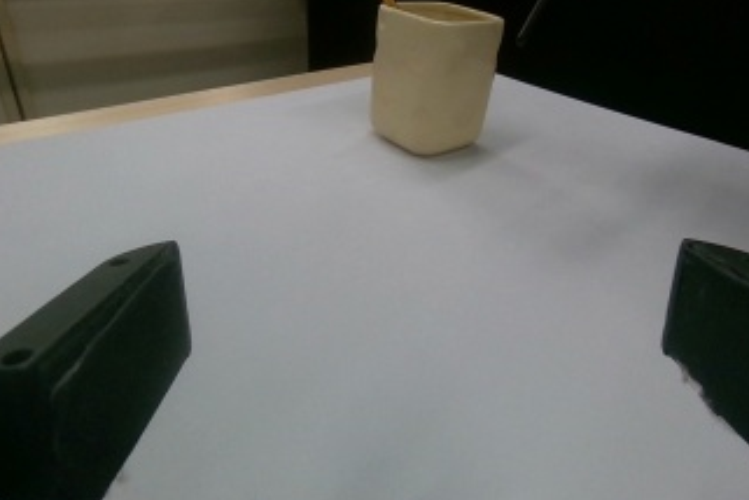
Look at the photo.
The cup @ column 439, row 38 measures 3.9in across.
